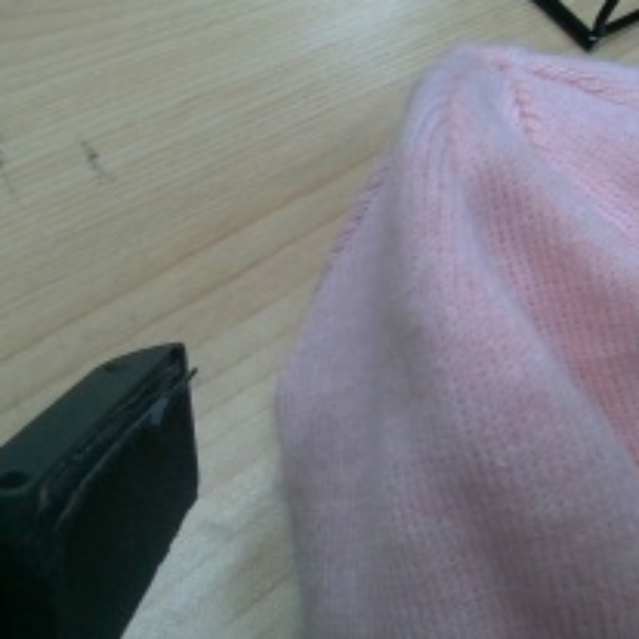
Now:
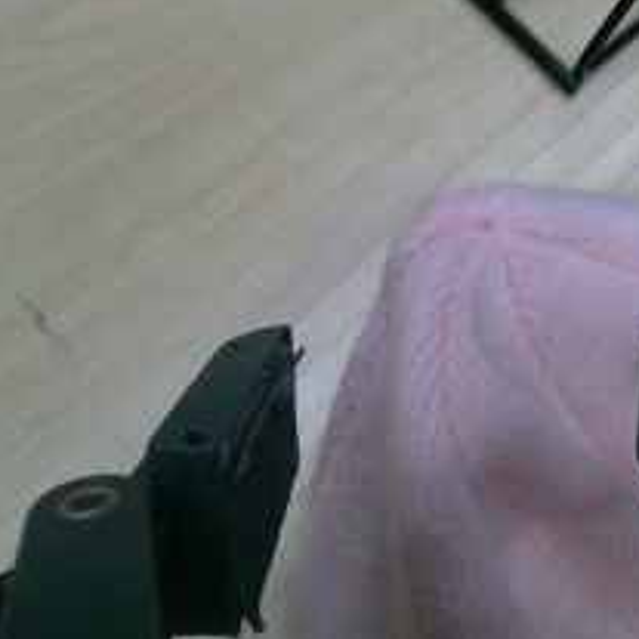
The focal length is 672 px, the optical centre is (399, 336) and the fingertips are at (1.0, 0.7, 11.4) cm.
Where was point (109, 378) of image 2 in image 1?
[142, 209]
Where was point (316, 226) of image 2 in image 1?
[350, 118]
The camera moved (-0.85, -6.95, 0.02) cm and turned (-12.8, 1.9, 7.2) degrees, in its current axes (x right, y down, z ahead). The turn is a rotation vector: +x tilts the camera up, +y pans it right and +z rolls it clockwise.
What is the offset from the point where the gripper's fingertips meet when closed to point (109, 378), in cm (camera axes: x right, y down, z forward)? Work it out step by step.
Match in image 1: (142, 209)
Lens distortion: small
Corrected for the turn = (142, 209) rotated by (12.8, -1.9, -7.2) degrees = (73, 80)
Disparity in y = 80 - 378 = -298 px
Pixels from centre = 80 - 336 = -256 px
Depth = (focal length * move down - pixels from centre * move ahead) / disparity = (672 * (-6.95) - (-256) * 0.02) / (-298) = (-4670.4 - (-5.12)) / (-298) = -4665.28 / (-298) = 15.7 cm
Right of the camera = (x - centre x) * depth / focal length = (109 - 399) * 15.7 / 672 = -6.8 cm
Down from the camera = (y - centre y) * depth / focal length = (378 - 336) * 15.7 / 672 = 1.0 cm
Offset = (right, down, depth) - fingertips = (-6.8, 1.0, 15.7) - (1.0, 0.7, 11.4) = (-7.8, 0.3, 4.3) cm
Between the fingers? no
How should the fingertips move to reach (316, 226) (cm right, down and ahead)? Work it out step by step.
Match in image 1: (350, 118)
Lens distortion: small
Corrected for the turn = (350, 118) rotated by (12.8, -1.9, -7.2) degrees = (281, -54)
Disparity in y = -54 - 226 = -280 px
Pixels from centre = -54 - 336 = -390 px
Depth = (focal length * move down - pixels from centre * move ahead) / disparity = (672 * (-6.95) - (-390) * 0.02) / (-280) = (-4670.4 - (-7.8)) / (-280) = -4662.6 / (-280) = 16.7 cm
Right of the camera = (x - centre x) * depth / focal length = (316 - 399) * 16.7 / 672 = -2.1 cm
Down from the camera = (y - centre y) * depth / focal length = (226 - 336) * 16.7 / 672 = -2.7 cm
Offset = (right, down, depth) - fingertips = (-2.1, -2.7, 16.7) - (1.0, 0.7, 11.4) = (-3.1, -3.4, 5.3) cm
Between the fingers? no
